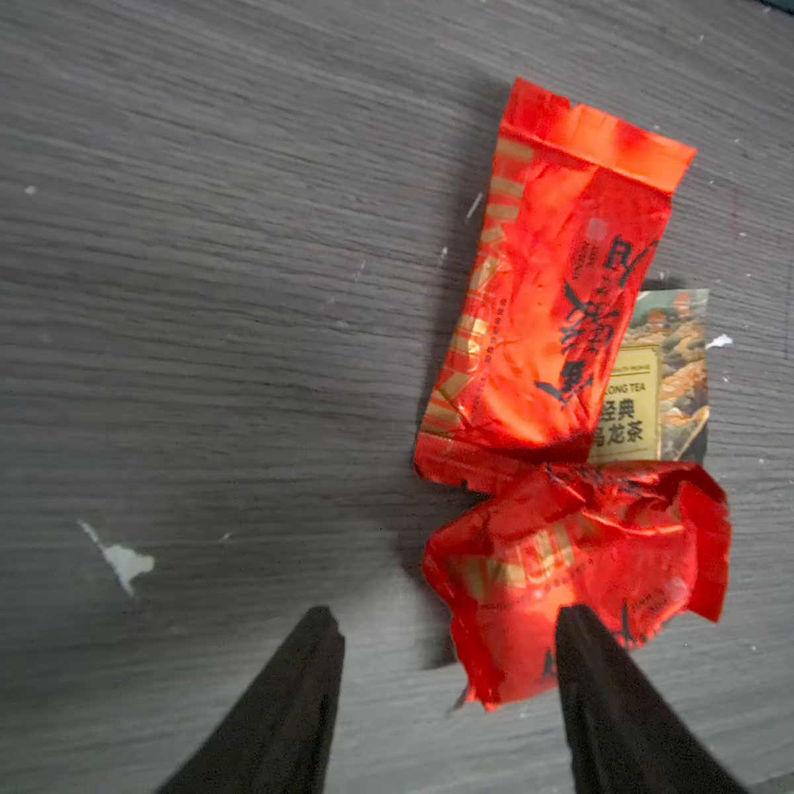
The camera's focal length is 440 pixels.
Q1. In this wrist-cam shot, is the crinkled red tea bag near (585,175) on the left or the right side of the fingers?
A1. right

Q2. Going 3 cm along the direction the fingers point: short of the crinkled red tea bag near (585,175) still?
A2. yes

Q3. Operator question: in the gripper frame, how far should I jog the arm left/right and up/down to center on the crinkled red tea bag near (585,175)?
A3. 4.0 cm right, 8.1 cm up

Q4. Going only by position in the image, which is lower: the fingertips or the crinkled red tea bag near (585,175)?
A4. the fingertips

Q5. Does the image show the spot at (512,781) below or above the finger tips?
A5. below

